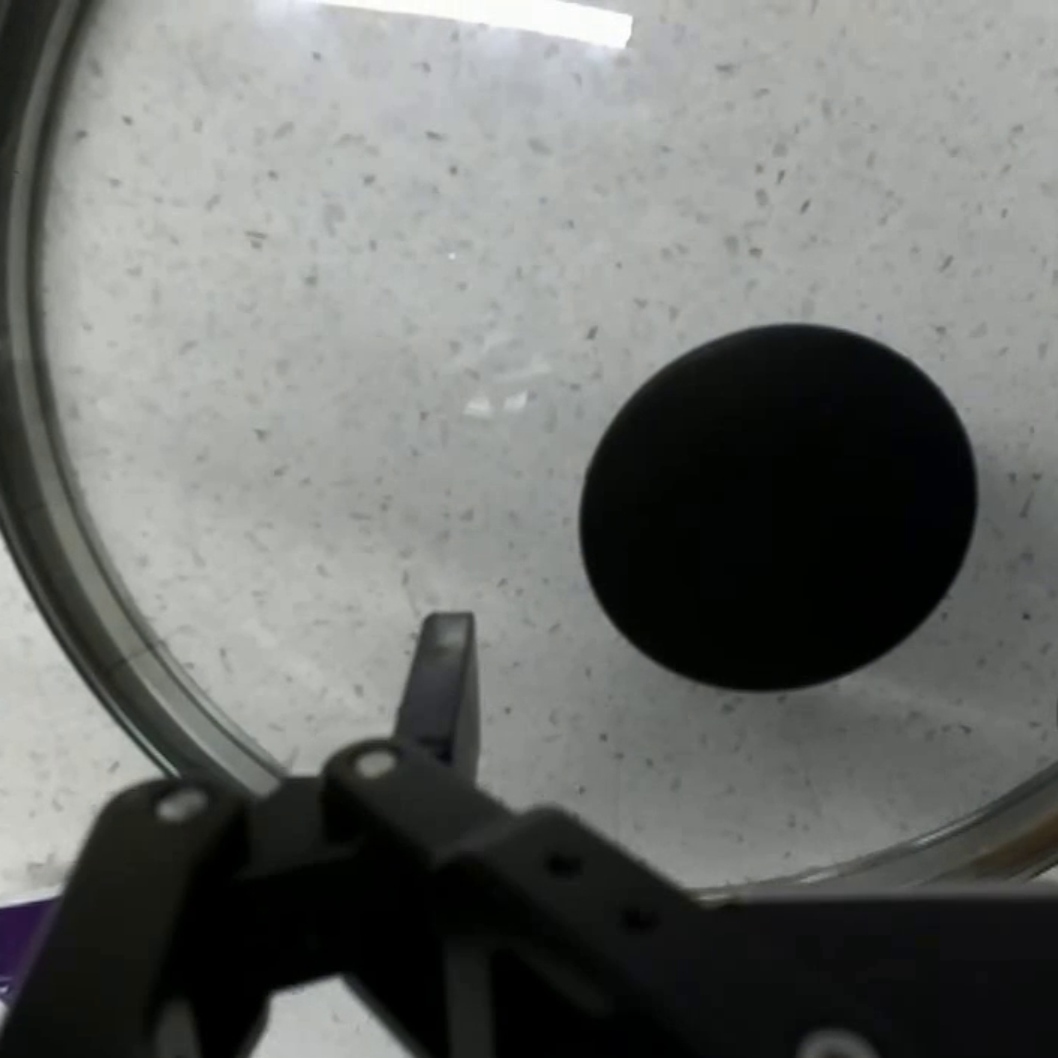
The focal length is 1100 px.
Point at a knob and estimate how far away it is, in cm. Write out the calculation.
Location: (781, 511)
Edges: (596, 599), (958, 418)
Span in the image = sqrt((958 - 596)**2 + (599 - 418)**2) = 405 px
Real span ~ 5.9 cm
Depth = focal length * real span / span in the image = 1100 * 5.9 / 405 = 16.0 cm
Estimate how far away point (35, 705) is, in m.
0.248
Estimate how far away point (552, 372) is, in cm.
22.1
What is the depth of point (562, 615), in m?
0.243
